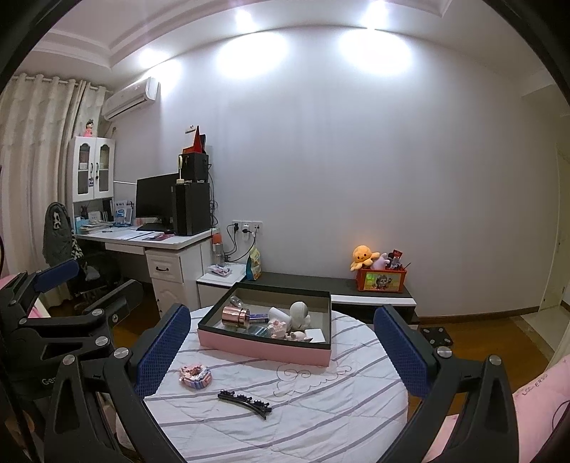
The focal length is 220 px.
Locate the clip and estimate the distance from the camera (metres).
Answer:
[244, 398], 0.290 metres

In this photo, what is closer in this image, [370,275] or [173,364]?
[173,364]

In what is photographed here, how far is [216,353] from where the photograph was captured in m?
0.41

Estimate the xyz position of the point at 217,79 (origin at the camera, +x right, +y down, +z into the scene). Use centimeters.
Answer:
(-53.9, -140.8, 144.2)

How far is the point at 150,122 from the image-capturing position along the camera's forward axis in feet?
5.42

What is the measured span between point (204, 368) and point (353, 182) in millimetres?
1422

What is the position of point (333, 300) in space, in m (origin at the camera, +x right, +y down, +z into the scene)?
(0.319, 0.338, 1.253)

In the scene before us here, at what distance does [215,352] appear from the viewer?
408 millimetres

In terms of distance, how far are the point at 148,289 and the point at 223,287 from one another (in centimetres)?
129.1

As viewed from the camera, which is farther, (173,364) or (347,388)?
(173,364)

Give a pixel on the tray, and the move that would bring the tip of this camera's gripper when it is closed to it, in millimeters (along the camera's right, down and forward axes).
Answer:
(263, 347), offset (-33, 164, 264)

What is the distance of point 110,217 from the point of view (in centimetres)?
194.1

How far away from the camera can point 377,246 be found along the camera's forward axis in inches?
58.29

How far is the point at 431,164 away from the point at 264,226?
136.9 cm

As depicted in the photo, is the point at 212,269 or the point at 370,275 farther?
the point at 212,269

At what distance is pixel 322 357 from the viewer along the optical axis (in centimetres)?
37.4

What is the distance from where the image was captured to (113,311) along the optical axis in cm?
9.6

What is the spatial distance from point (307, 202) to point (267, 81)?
103.1 centimetres

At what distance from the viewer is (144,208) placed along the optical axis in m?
1.65
